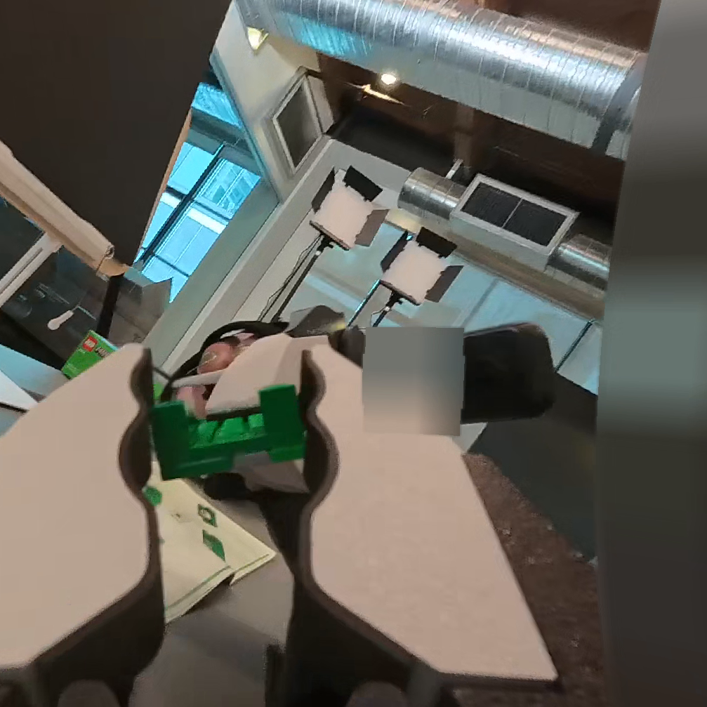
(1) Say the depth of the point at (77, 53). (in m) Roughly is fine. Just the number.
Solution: 0.44
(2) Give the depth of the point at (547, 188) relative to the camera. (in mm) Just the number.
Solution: 4511
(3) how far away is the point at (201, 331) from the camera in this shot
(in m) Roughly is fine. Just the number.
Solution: 4.80
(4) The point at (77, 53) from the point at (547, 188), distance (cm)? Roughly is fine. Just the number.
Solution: 444
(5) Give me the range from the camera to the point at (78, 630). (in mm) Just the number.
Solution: 58
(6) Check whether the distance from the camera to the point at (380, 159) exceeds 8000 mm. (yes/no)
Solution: No.
